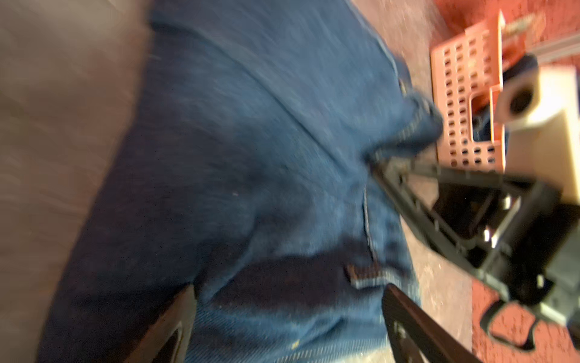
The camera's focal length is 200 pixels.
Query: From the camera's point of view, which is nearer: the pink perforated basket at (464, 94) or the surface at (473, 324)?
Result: the pink perforated basket at (464, 94)
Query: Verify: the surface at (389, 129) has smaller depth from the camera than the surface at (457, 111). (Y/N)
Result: Y
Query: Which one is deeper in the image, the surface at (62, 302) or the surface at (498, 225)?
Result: the surface at (498, 225)
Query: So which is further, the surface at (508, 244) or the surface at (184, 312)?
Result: the surface at (508, 244)
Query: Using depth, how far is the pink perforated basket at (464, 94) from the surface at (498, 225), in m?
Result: 0.277 meters
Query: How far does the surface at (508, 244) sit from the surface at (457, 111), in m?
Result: 0.276 meters
